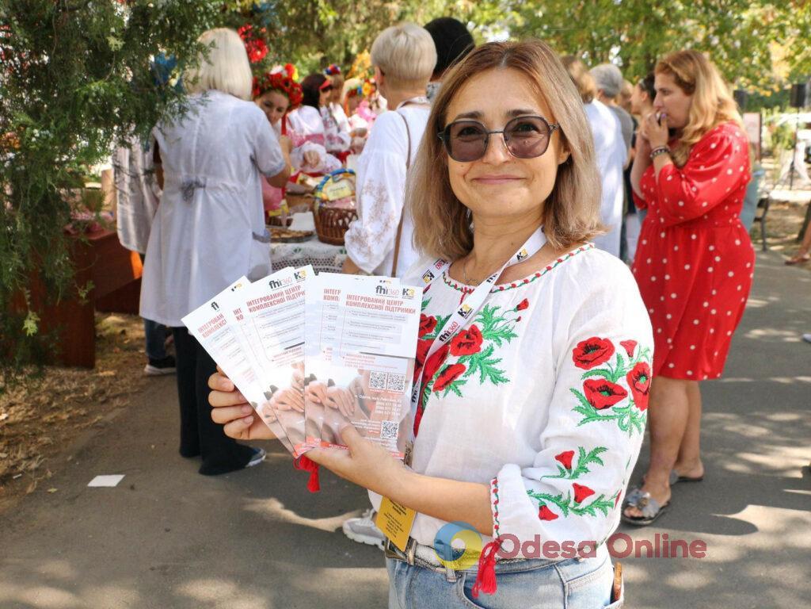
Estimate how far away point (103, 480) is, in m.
3.963
